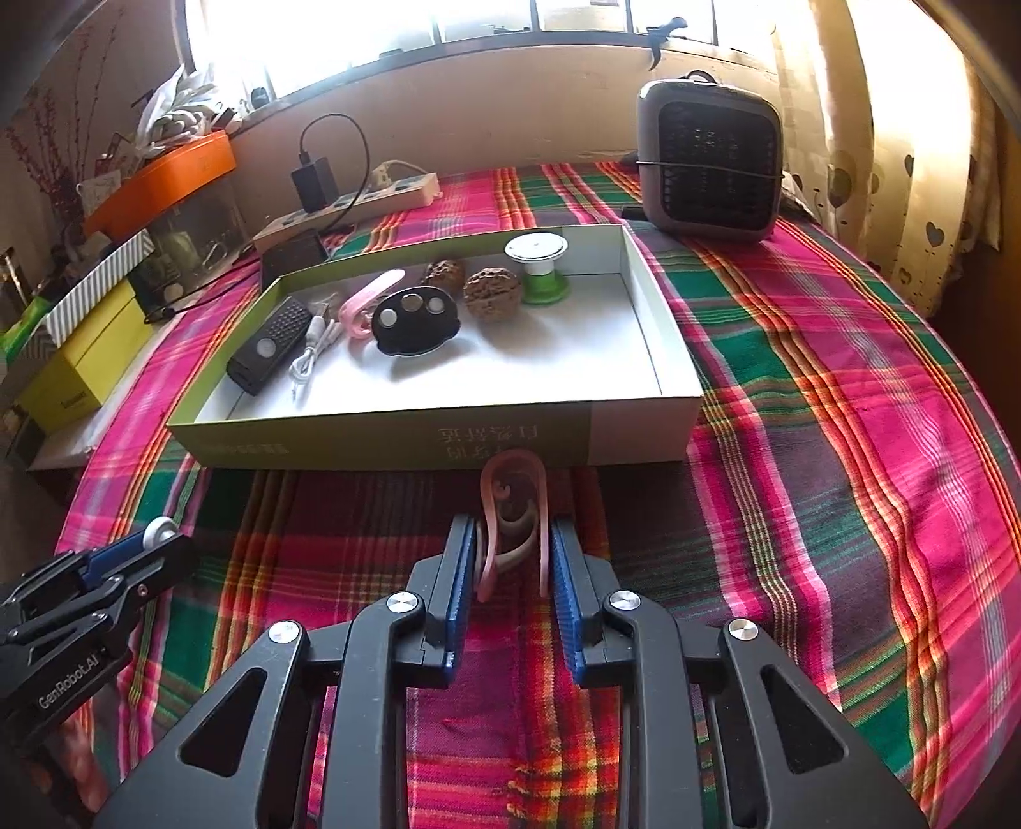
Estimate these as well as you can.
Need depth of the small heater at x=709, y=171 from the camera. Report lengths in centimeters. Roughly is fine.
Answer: about 21 centimeters
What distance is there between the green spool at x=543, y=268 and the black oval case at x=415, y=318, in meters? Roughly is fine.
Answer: about 0.07 meters
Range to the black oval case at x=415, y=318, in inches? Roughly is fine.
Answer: about 8 inches
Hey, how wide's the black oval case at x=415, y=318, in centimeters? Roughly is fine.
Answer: about 5 centimeters
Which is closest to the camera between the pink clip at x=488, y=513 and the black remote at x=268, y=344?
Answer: the pink clip
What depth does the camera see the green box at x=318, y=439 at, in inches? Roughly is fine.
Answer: about 5 inches
